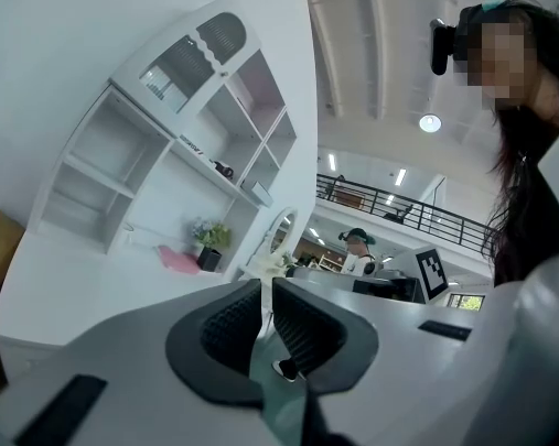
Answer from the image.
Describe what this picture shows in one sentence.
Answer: A wide-angle view past a gripper's two dark jaws shows a bright white room with wall shelving, a small potted plant, people wearing headgear and a railed upper level.
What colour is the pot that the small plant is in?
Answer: Black
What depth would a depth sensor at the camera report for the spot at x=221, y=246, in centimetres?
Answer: 109.0 cm.
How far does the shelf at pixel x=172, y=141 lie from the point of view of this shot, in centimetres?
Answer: 48.1 cm.
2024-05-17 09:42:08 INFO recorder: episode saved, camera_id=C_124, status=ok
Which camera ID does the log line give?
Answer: C_124
